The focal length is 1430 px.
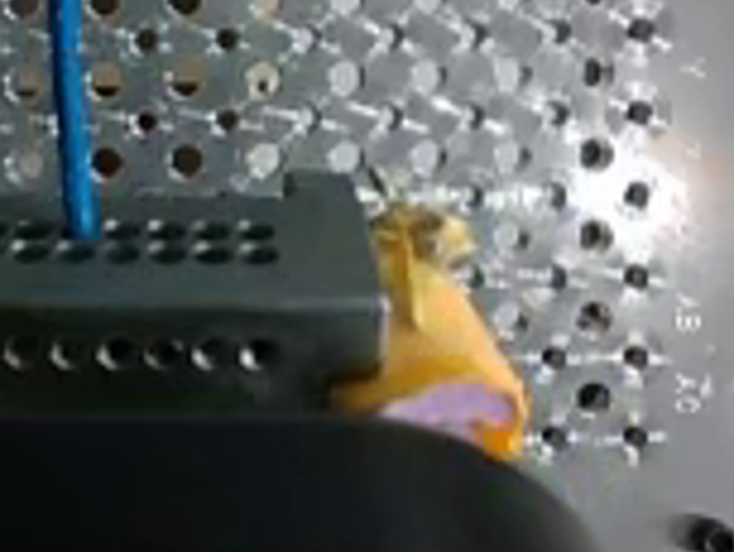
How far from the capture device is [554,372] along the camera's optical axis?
1.228 feet

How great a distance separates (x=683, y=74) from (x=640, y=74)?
0.010m

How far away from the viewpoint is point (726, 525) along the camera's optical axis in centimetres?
38.6

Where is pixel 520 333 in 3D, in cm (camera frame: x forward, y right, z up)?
(37.2, 3.7, -1.4)

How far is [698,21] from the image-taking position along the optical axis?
36.8cm

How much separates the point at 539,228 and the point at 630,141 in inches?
1.20

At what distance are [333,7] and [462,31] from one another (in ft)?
0.108

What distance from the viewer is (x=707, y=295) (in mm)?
377

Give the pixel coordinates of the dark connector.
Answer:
[112,276]

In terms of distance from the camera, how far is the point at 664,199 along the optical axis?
0.372 metres

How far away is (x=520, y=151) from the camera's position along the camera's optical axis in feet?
1.204

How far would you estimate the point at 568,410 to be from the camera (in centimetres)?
37.6

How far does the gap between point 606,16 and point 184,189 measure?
112 millimetres

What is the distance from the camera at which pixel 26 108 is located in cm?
34.7

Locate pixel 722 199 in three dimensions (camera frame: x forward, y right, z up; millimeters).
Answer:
(375, 86, 19)
